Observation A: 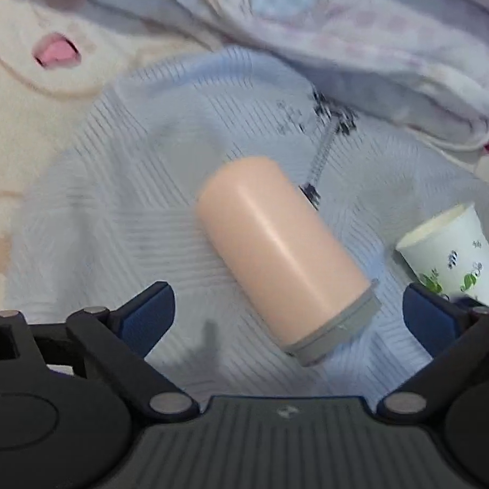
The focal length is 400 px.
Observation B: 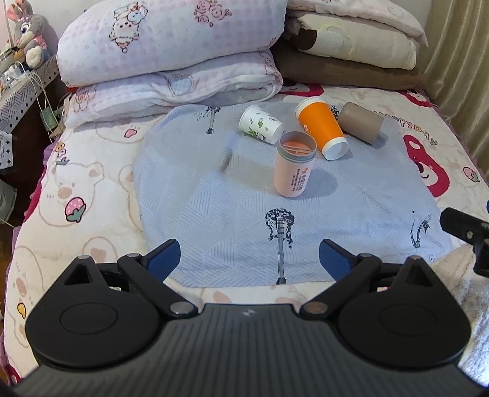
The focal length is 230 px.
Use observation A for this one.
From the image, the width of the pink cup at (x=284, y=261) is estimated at 2.3 in.
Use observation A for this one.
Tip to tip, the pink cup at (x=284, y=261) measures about 4.6 in.
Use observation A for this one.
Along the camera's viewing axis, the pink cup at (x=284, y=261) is 7.9 in out.
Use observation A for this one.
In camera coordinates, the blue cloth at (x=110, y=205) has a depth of 9.0 in.
